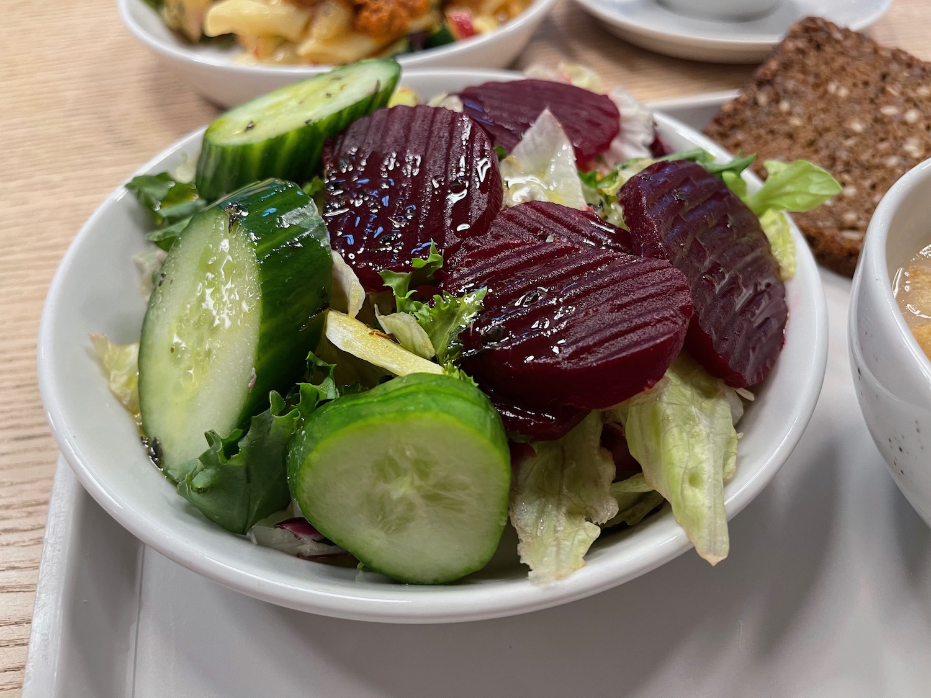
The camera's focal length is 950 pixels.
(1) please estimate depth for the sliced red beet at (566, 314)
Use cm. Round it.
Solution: 19 cm
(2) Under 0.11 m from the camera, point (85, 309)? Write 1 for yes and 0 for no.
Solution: 0
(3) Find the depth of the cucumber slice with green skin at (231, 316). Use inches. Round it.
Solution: 8 in
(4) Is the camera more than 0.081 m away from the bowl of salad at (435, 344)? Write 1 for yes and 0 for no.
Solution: 1
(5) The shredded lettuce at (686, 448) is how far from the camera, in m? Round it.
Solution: 0.20 m
